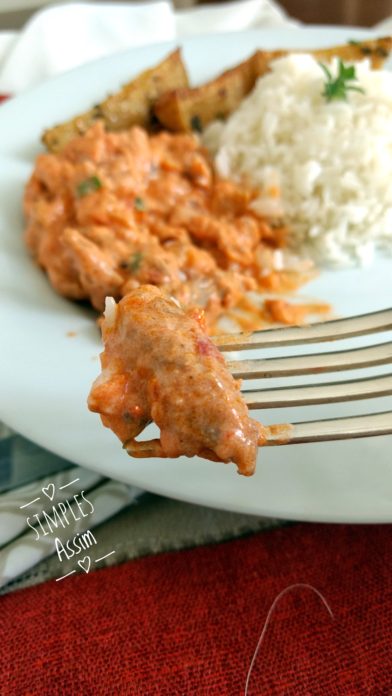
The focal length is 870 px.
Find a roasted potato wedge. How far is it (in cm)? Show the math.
Location: (124, 103)
Edges: (47, 147), (184, 69)
Size in the image = √((184 − 47)² + (147 − 69)²) = 158 px
Actual size ≈ 6.7 cm
Distance from the camera = focal length × actual size / size in the image = 870 × 6.7 / 158 = 36.9 cm
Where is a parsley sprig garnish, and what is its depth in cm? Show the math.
Location: (340, 82)
Edges: (325, 97), (354, 67)
Size in the image = √((354 − 325)² + (97 − 67)²) = 42 px
Actual size ≈ 1.7 cm
Distance from the camera = focal length × actual size / size in the image = 870 × 1.7 / 42 = 35.2 cm
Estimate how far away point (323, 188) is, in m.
0.359
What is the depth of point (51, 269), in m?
0.312
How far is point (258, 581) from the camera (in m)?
0.250
